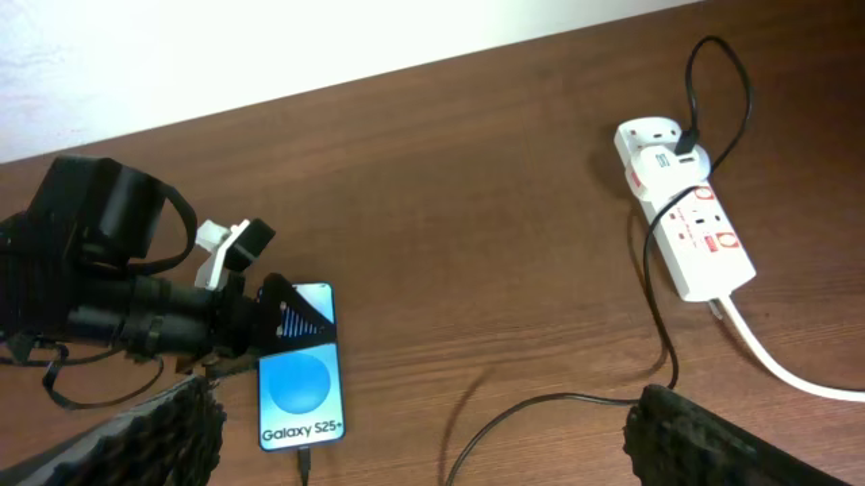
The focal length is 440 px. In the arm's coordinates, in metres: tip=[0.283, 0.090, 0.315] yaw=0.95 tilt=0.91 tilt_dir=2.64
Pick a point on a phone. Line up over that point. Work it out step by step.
Phone: pixel (302, 417)
Where the gripper would land: (484, 451)
Offset right in the image ≈ -0.166 m
Offset up in the image ≈ 0.026 m
Image right, in the arm's axes = (cos(yaw), sin(yaw)) = (cos(0.95), sin(0.95)) = (0.582, 0.813)
Image up, in the arm's axes = (-sin(yaw), cos(yaw)) = (-0.813, 0.582)
Move = offset right * image right + offset up * image up = -0.166 * (0.582, 0.813) + 0.026 * (-0.813, 0.582) = (-0.118, -0.120) m
Target = tip + move = (0.283, 0.090) + (-0.118, -0.120) = (0.165, -0.030) m
Distance to move = sqrt((-0.118)^2 + (-0.120)^2) = 0.168 m
Lined up to begin with (within 0.02 m)? 0.168 >= 0.02, so no
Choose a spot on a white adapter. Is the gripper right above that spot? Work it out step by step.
White adapter: pixel (704, 254)
Where the gripper would land: (484, 451)
Offset right in the image ≈ 0.215 m
Offset up in the image ≈ 0.166 m
Image right, in the arm's axes = (cos(yaw), sin(yaw)) = (cos(0.95), sin(0.95)) = (0.582, 0.813)
Image up, in the arm's axes = (-sin(yaw), cos(yaw)) = (-0.813, 0.582)
Move = offset right * image right + offset up * image up = 0.215 * (0.582, 0.813) + 0.166 * (-0.813, 0.582) = (-0.010, 0.271) m
Target = tip + move = (0.283, 0.090) + (-0.010, 0.271) = (0.273, 0.361) m
Distance to move = sqrt((-0.010)^2 + 0.271^2) = 0.271 m
Lined up (within 0.02 m)? 0.271 >= 0.02, so no
